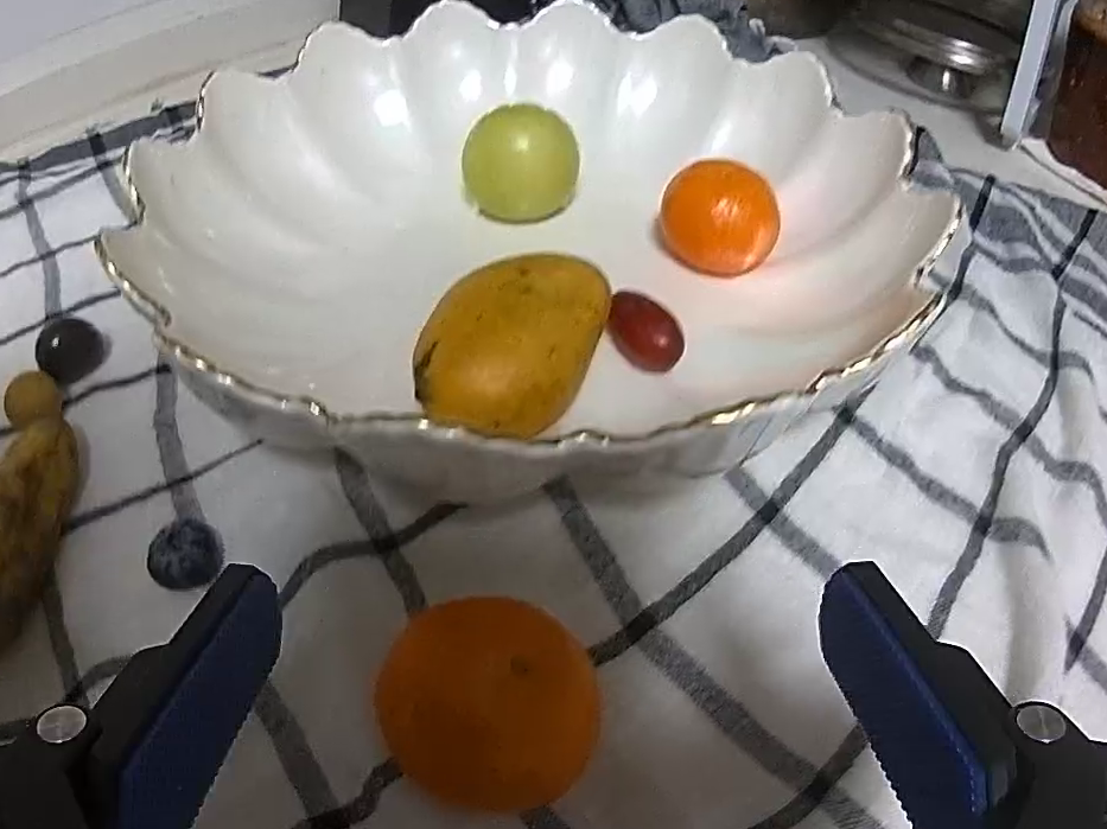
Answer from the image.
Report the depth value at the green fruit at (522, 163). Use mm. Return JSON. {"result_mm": 275}
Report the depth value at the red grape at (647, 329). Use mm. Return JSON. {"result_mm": 225}
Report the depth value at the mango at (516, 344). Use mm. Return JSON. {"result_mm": 192}
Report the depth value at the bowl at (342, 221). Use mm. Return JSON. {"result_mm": 297}
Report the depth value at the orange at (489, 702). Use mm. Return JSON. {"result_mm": 131}
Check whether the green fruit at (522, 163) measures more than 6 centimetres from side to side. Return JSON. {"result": false}
